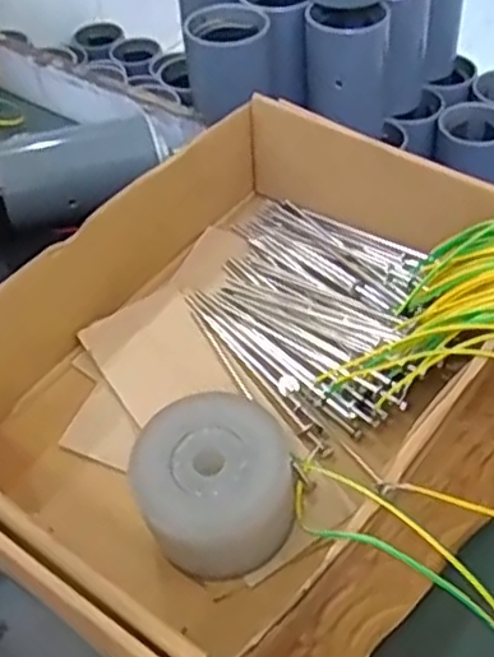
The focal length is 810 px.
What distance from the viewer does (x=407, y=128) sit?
78.1 centimetres

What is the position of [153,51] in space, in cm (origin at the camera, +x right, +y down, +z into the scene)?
(-13.3, -39.6, 116.4)

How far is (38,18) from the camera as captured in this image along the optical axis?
1126mm

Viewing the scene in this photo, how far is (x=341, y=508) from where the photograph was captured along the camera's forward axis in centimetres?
49.1

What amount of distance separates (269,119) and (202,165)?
63 millimetres

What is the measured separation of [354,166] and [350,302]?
4.11 inches

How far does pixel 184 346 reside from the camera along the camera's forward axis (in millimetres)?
573

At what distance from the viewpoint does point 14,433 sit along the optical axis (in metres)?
0.555

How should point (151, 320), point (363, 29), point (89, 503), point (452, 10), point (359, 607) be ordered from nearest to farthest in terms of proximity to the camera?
point (359, 607), point (89, 503), point (151, 320), point (363, 29), point (452, 10)

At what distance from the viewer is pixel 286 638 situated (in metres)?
0.455

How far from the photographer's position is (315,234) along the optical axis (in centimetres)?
62.8

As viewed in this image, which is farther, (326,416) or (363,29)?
(363,29)

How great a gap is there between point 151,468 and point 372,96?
1.525 feet

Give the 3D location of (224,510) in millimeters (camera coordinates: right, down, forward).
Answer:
(-12, 98, 439)

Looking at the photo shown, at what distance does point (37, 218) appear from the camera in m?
0.666

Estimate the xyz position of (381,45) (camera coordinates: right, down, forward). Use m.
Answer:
(0.121, -0.256, 0.723)

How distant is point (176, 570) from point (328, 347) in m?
0.177

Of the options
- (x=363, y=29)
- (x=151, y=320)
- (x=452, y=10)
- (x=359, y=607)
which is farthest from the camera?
(x=452, y=10)

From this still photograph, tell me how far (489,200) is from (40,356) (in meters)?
0.326

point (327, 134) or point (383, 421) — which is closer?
point (383, 421)

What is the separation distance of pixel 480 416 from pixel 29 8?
87.1cm

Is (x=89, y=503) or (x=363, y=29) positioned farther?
(x=363, y=29)

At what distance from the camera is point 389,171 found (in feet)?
1.898
